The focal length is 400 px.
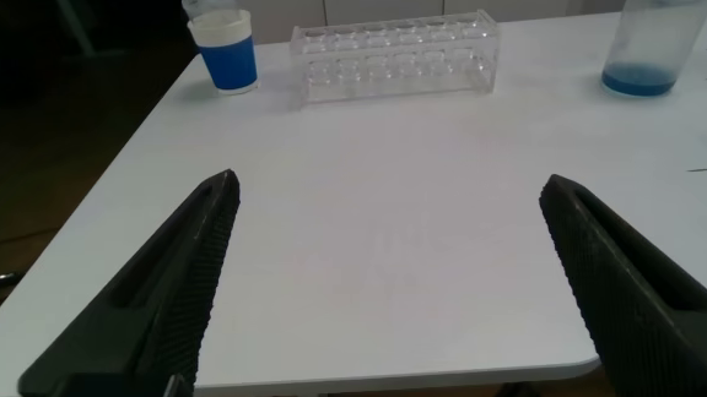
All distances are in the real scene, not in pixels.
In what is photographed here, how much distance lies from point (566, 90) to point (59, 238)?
21.64 inches

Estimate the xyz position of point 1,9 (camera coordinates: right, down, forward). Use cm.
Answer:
(-234.8, -126.6, 262.7)

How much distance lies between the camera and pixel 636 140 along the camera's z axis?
0.382m

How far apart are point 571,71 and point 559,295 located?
1.188 feet

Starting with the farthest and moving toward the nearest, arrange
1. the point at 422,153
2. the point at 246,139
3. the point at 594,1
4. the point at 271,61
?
the point at 594,1
the point at 271,61
the point at 246,139
the point at 422,153

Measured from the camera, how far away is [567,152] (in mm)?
377

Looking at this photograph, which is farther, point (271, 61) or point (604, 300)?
point (271, 61)

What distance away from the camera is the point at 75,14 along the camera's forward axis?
3.062m

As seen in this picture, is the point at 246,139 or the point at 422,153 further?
the point at 246,139

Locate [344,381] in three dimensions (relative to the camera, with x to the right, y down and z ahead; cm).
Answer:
(-0.5, 10.7, 22.9)

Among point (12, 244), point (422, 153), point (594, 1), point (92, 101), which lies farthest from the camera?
point (92, 101)

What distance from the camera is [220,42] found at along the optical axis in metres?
0.481

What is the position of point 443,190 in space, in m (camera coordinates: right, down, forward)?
(0.079, -0.007, 0.349)

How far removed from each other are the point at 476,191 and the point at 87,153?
216.9cm

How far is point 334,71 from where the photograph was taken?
47.1 centimetres

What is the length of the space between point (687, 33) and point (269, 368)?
49.5cm

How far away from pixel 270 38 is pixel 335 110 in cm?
96.0

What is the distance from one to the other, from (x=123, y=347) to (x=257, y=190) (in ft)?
1.026

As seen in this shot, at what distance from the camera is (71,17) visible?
3.051 m

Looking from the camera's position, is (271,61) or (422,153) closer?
(422,153)

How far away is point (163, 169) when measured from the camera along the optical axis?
1.351 ft

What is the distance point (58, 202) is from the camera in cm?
166.6

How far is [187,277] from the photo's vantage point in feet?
0.268
